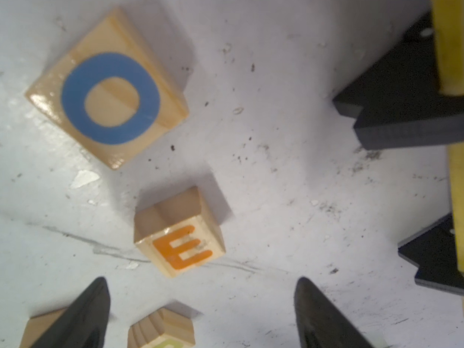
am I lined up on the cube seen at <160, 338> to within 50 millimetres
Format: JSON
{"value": false}

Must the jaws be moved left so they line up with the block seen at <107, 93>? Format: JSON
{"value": true}

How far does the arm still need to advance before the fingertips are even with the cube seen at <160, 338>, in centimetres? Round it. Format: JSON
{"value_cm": 2}

